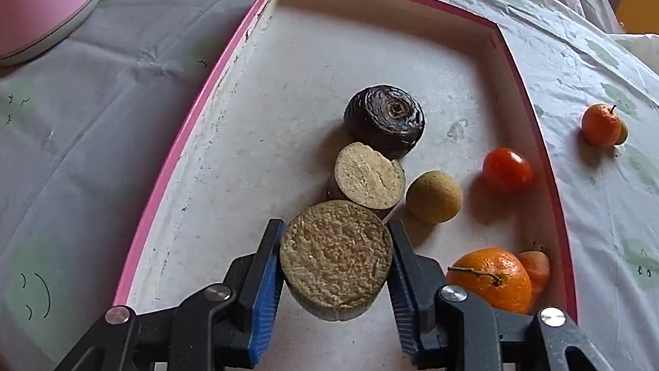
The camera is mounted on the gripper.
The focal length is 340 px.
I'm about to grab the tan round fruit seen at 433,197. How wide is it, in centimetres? 2.6
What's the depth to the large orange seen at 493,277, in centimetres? 11.2
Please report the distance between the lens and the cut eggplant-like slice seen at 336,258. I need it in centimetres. 9.8
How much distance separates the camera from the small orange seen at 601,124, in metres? 0.214
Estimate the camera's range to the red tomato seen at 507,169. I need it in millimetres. 164
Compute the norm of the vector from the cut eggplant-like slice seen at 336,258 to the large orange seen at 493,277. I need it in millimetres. 64
